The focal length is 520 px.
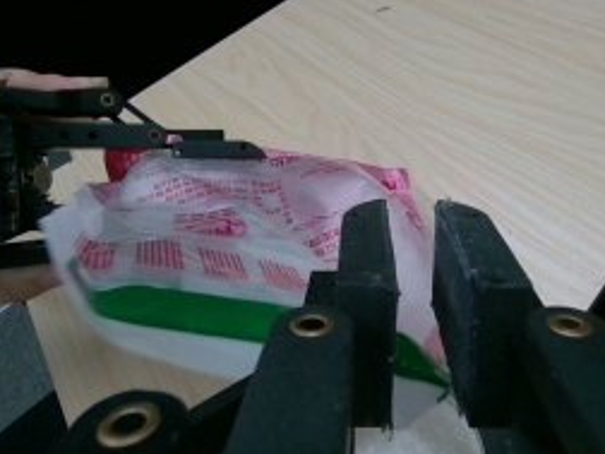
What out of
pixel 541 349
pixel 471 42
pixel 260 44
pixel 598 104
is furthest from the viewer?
pixel 260 44

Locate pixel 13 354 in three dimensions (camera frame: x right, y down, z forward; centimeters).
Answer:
(-62.0, 27.5, 122.1)

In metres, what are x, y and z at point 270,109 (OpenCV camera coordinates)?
(-0.026, -0.098, 0.439)

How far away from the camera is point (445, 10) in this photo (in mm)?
444

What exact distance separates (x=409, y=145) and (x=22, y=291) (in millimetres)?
247

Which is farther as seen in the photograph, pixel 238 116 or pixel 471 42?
pixel 238 116

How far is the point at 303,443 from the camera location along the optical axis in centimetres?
5.3

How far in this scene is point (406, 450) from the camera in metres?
0.25

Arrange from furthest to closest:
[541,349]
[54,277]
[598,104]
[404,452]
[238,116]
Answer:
[238,116] > [598,104] > [404,452] > [54,277] > [541,349]

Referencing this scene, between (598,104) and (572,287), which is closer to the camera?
(572,287)

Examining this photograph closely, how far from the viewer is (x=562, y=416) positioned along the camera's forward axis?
5.5 centimetres

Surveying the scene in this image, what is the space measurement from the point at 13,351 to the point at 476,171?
1.20 meters

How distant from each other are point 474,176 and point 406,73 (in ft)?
0.41

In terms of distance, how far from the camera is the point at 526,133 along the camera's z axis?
0.33m

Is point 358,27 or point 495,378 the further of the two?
point 358,27

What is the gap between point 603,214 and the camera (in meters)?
0.28

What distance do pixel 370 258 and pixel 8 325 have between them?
138.6 centimetres

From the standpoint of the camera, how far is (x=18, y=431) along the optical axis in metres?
0.46

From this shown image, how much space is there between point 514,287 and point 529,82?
0.34 metres

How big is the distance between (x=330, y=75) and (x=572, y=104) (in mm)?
197

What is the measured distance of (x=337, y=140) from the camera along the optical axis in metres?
0.39

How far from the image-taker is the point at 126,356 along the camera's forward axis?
1.106ft

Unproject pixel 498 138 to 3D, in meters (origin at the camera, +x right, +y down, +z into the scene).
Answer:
(0.133, -0.060, 0.340)
